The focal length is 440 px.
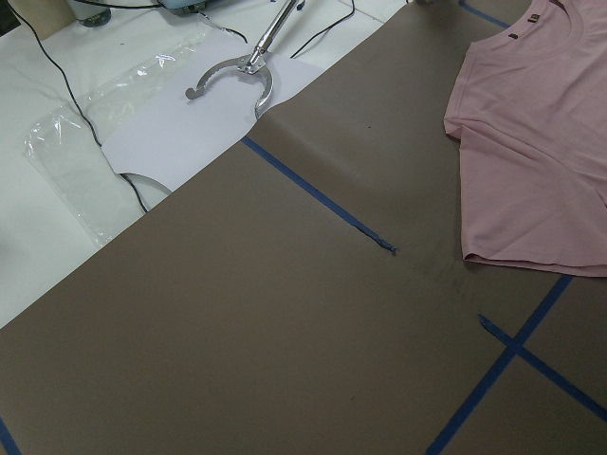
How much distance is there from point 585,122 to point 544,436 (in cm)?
38.1

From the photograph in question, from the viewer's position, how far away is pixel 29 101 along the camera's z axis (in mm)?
807

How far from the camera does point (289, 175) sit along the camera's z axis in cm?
54.6

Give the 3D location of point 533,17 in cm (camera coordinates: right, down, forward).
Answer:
(33.9, -31.5, 64.9)

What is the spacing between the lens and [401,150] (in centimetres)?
55.2

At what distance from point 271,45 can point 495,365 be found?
67.5 cm

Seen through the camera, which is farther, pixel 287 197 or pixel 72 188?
pixel 72 188

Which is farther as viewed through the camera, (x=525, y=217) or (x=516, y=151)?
(x=516, y=151)

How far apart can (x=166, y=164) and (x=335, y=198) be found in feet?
1.041

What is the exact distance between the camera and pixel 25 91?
2.699ft

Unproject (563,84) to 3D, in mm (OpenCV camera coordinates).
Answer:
(342, -192, 579)

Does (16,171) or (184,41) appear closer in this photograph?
(16,171)

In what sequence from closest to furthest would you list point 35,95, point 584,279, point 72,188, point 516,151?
1. point 584,279
2. point 516,151
3. point 72,188
4. point 35,95

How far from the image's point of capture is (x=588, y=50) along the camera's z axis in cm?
60.7

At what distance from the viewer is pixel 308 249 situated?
494 mm

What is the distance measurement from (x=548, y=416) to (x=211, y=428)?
1.002ft

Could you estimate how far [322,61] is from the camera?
0.795m

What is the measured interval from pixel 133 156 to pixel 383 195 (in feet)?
1.397

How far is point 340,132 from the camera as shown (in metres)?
0.574

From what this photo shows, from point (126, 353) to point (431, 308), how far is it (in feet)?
1.034

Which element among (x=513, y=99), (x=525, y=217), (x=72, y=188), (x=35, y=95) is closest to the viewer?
(x=525, y=217)

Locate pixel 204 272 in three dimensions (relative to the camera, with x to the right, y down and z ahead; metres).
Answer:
(-0.111, 0.047, 0.491)

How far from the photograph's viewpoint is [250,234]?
1.671 feet
